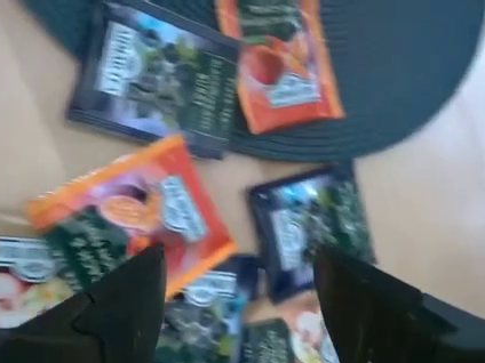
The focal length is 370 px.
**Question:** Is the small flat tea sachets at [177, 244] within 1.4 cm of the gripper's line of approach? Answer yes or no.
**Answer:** No.

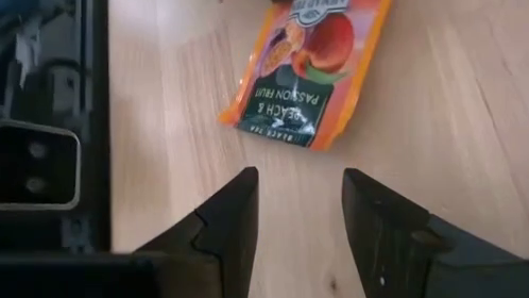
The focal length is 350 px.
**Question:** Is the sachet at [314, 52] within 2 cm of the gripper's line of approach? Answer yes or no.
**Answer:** No.

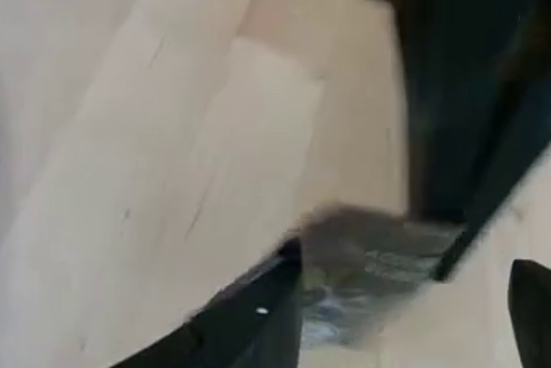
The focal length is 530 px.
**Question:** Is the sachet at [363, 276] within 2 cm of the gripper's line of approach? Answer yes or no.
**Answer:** Yes.

